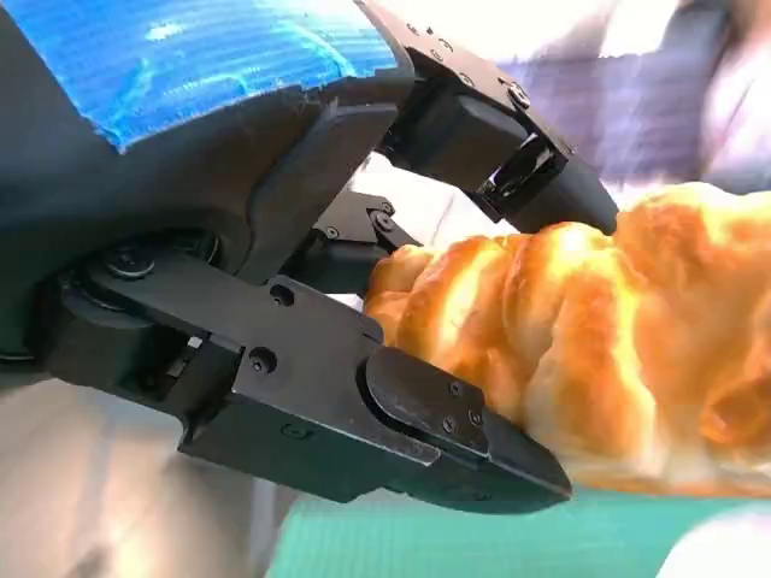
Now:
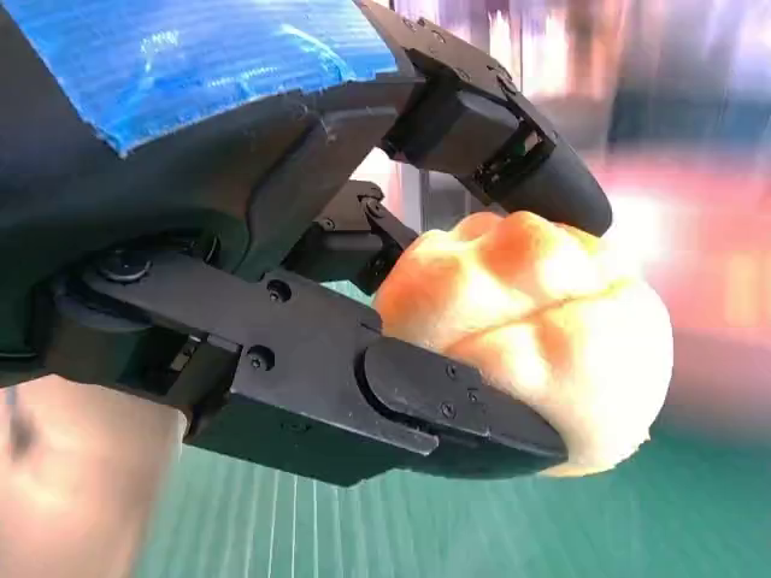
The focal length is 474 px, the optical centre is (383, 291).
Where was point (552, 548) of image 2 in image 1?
out of view
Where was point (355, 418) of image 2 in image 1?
moved
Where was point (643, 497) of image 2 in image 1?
out of view
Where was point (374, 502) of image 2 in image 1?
out of view
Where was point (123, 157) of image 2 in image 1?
on the gripper
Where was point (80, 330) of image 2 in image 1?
on the gripper
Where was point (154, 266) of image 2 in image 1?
on the gripper
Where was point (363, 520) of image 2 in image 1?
out of view
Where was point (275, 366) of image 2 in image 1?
on the gripper
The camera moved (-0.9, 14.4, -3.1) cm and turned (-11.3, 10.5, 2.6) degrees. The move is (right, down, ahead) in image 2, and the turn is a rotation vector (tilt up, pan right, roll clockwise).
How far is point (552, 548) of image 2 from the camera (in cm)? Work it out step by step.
Same point in image 1: out of view, so can't triangulate
Estimated depth: about 18.3 cm
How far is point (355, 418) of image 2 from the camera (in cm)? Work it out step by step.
Same point in image 1: it moved, so can't triangulate
Estimated depth: about 7.2 cm
